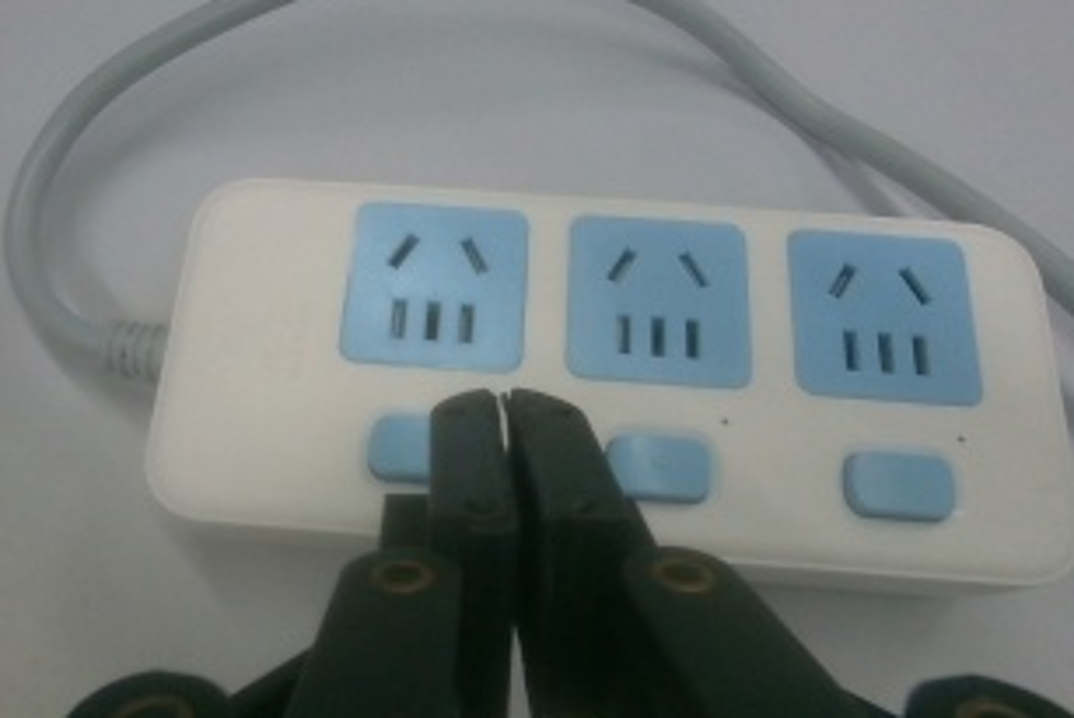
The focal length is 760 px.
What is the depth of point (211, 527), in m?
0.138
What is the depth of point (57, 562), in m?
0.161
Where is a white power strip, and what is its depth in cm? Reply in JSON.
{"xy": [795, 359], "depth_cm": 14.1}
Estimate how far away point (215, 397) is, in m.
0.141
